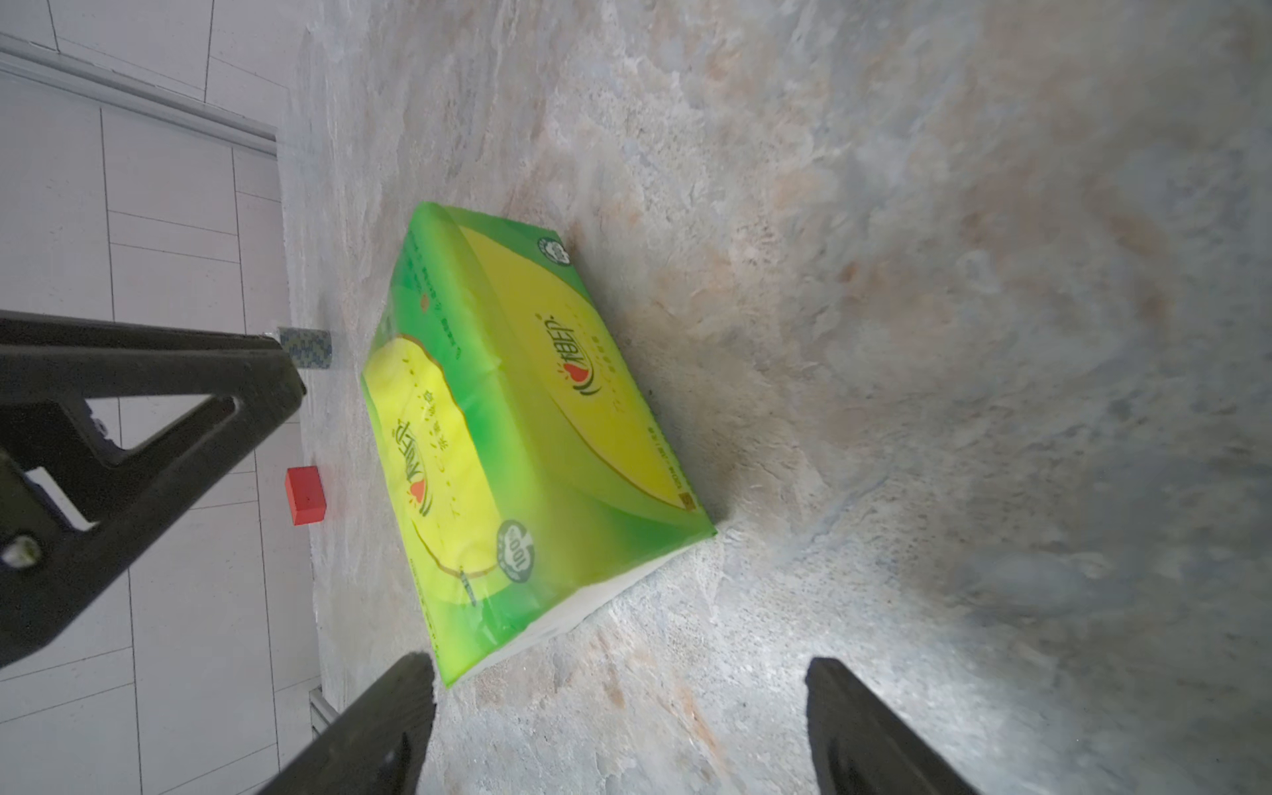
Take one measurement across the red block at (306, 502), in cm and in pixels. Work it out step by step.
Actual span: about 6.7 cm
Edges: (299, 467), (311, 522)
Apparent span = sqrt((311 - 299)^2 + (522 - 467)^2) = 56 px
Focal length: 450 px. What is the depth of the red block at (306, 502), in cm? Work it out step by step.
Distance from the camera = focal length * actual span / apparent span = 450 * 6.7 / 56 = 53.8 cm
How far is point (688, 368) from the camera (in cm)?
16.1
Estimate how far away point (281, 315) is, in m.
0.668
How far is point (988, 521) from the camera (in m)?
0.103
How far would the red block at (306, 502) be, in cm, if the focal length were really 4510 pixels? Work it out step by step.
Distance from the camera = focal length * actual span / apparent span = 4510 * 6.7 / 56 = 539.6 cm
